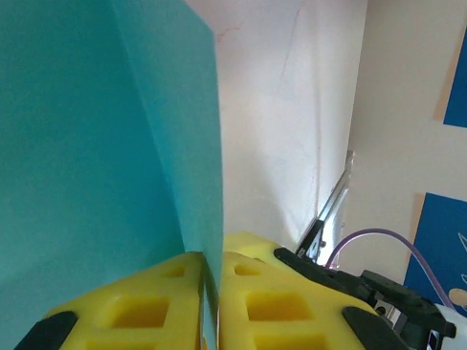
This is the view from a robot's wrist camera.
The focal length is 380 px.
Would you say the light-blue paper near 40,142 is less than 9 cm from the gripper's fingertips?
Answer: yes
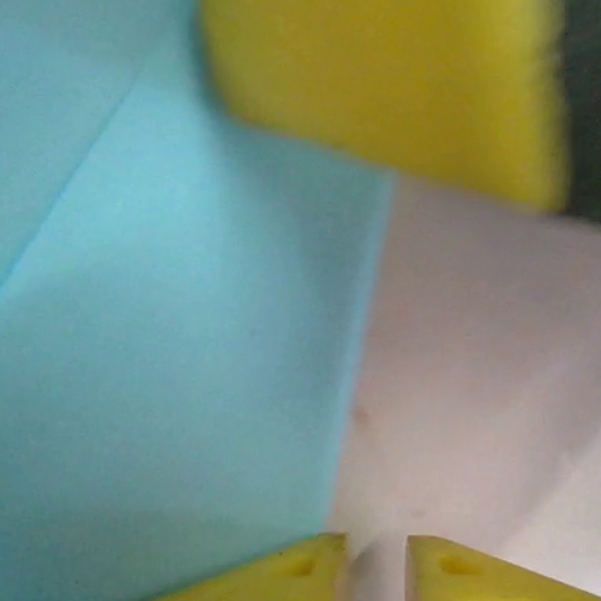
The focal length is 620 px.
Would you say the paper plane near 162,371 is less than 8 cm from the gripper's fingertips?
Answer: yes
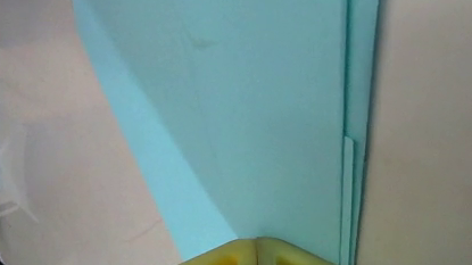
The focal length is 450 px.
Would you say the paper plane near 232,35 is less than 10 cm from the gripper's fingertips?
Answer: yes
